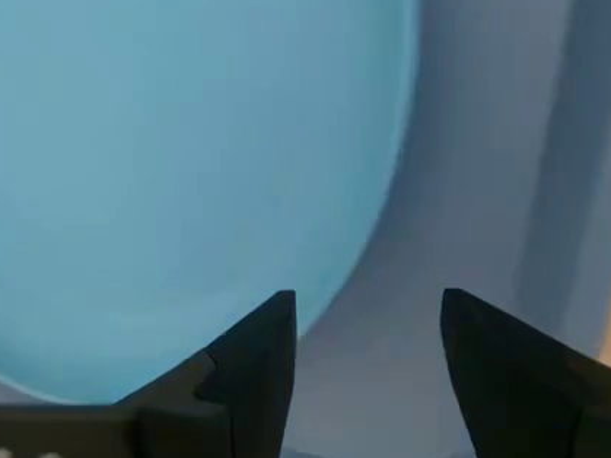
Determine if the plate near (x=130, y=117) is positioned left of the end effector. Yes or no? Yes
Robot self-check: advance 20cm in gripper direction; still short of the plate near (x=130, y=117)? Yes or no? No
